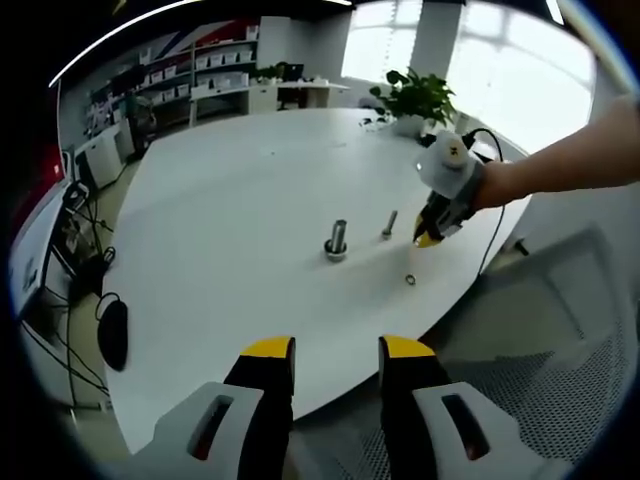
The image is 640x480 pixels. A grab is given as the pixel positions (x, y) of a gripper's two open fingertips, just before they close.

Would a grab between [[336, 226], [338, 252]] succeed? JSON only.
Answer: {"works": true}

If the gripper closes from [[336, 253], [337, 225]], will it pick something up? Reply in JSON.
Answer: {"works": true}

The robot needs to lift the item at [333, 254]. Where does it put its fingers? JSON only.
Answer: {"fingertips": [[322, 235], [352, 242]]}

